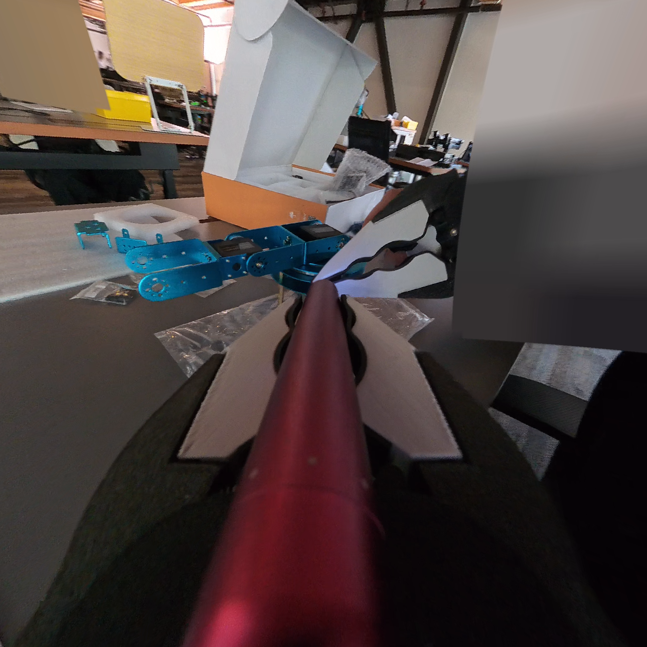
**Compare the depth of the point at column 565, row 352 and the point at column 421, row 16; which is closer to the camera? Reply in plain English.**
Of the point at column 565, row 352 and the point at column 421, row 16, the camera is closer to the point at column 565, row 352.

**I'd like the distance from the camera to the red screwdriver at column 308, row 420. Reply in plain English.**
From where the picture was taken, the red screwdriver at column 308, row 420 is about 56mm away.

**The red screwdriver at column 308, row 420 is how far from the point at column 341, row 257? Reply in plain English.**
The vector from the point at column 341, row 257 to the red screwdriver at column 308, row 420 has a length of 165mm.

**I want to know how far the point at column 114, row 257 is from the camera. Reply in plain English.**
The point at column 114, row 257 appears at a camera distance of 387mm.

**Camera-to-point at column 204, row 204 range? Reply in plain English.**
The point at column 204, row 204 sits 646mm from the camera.

